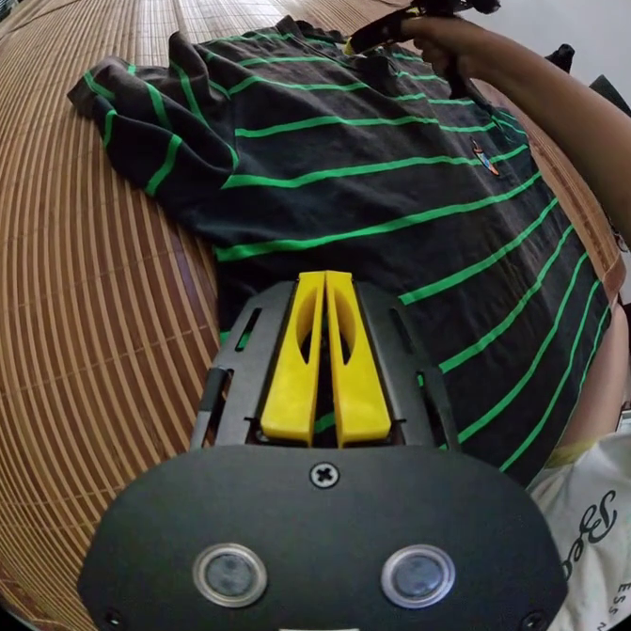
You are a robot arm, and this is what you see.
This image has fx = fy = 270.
Checking: how far is the point at [238, 87] from my camera right now in centimeters?
24
Work out how far the point at [194, 186] is from the camera's viewpoint. Measure in centimeters.
20
Q: distance between the point at [125, 288] and the point at [549, 372] in centimeters?
50
Which is nearest the camera out of the point at [251, 134] and the point at [111, 131]?
point at [111, 131]
Camera-wise, the point at [364, 501] or the point at [549, 372], which is closer?
point at [364, 501]
